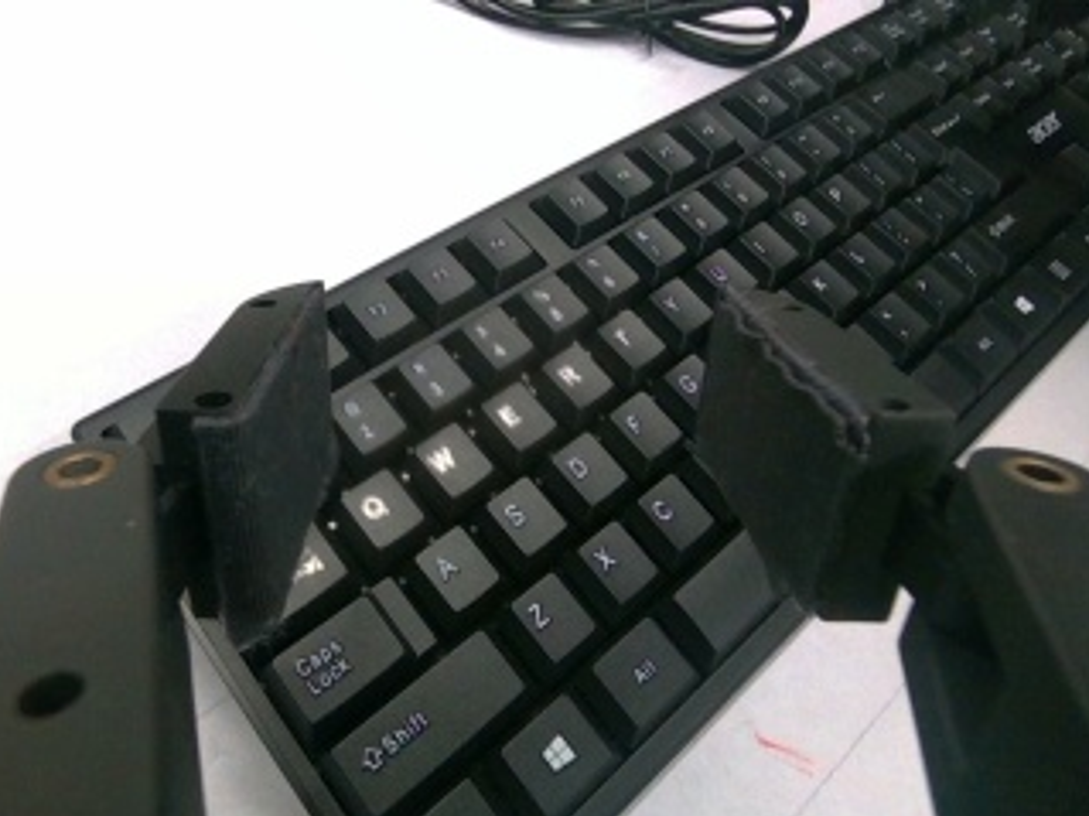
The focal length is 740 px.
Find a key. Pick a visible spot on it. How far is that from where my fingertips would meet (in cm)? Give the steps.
Where the fingertips would meet: pixel (500, 377), depth ≈ 10.8 cm
Key: pixel (435, 722), depth ≈ 13.6 cm
Forward = object depth − fingertip depth = 13.6 − 10.8 = 2.8 cm
Right of the fingertips ≈ -1.1 cm
Down from the fingertips ≈ 6.2 cm
Total distance = √(forward² + right² + down²) = √(2.8² + (-1.1)² + 6.2²) = 6.9 cm
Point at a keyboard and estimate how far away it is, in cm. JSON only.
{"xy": [534, 616], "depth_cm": 14.7}
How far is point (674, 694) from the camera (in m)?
0.146
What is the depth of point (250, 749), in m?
0.145
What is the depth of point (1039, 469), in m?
0.073
